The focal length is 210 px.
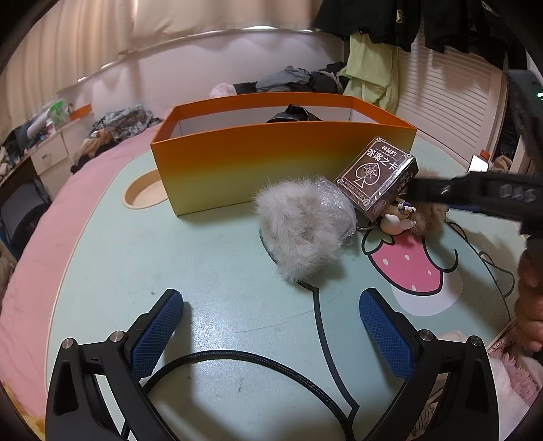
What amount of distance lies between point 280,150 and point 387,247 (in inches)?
4.14

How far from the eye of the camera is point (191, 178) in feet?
0.45

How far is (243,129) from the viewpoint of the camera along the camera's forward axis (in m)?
0.12

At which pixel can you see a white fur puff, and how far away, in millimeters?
(298, 220), 110 millimeters

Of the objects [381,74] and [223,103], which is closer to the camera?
[223,103]

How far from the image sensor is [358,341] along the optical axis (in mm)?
95

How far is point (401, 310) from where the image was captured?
0.343 ft

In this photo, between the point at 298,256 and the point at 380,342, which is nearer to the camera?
the point at 380,342

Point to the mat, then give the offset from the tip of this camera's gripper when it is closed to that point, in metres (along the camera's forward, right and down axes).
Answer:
(210, 271), offset (-0.004, -0.038, -0.009)

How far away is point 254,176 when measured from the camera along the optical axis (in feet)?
0.50

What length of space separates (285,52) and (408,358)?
1517 millimetres

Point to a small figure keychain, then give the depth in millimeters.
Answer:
(400, 218), 131 millimeters

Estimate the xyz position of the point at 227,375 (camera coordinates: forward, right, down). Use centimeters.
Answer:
(8.4, -2.2, 7.1)

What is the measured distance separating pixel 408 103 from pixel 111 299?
1.21 meters

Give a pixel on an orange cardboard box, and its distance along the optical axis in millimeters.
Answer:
(237, 163), 140 millimeters

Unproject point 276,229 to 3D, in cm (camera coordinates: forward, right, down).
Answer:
(11.1, 0.2, -0.1)

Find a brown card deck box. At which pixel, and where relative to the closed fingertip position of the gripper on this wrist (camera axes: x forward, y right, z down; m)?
(376, 173), offset (0.001, 0.075, -0.076)

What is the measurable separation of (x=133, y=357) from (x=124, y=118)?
1394mm

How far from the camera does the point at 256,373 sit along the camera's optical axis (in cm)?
8.5

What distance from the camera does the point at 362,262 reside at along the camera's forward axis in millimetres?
130

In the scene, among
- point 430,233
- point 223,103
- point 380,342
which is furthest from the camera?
point 223,103

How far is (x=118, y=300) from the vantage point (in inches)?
4.23
